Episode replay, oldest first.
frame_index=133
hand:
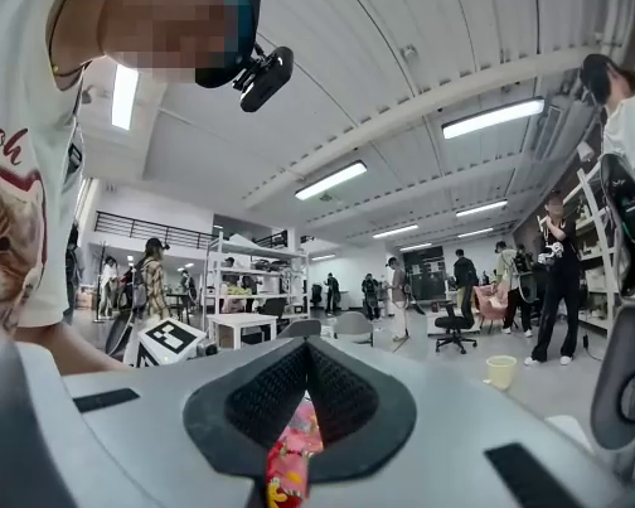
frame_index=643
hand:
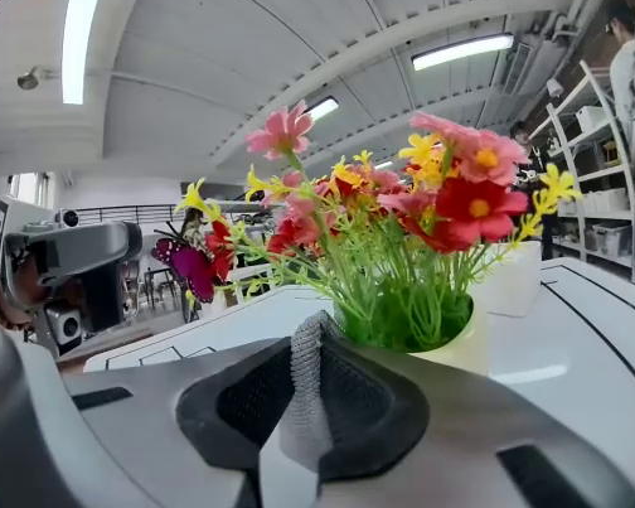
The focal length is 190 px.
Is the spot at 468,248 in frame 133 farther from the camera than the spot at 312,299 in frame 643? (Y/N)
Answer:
Y
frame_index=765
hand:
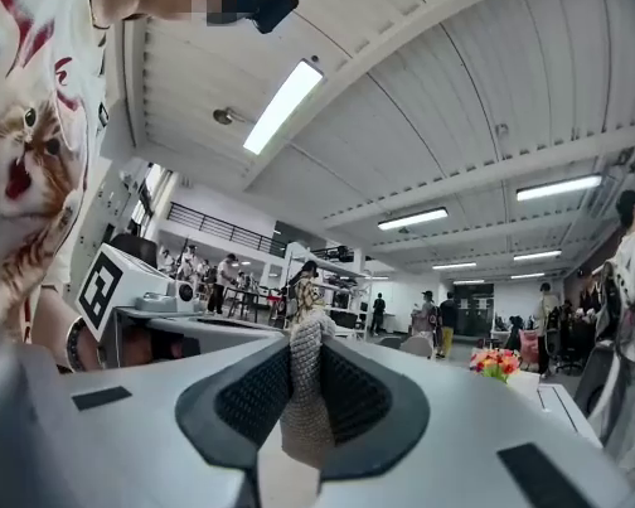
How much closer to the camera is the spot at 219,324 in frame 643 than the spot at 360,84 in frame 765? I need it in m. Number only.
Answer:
0.98
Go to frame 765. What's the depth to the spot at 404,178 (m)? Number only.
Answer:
2.57
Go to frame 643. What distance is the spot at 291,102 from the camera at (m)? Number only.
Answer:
2.04
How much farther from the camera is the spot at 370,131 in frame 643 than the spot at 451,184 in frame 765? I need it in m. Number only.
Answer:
1.12
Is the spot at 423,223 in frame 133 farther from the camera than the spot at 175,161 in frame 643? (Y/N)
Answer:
Y
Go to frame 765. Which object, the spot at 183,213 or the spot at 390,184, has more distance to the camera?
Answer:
spot at 183,213
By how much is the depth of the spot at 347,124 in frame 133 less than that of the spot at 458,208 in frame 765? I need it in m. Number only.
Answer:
0.97
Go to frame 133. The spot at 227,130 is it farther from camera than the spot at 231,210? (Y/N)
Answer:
N
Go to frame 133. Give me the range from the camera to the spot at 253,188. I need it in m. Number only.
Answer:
3.34
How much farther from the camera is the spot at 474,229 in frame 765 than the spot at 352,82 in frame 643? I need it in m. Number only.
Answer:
1.43
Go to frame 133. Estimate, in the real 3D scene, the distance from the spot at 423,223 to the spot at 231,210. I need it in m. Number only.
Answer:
5.08
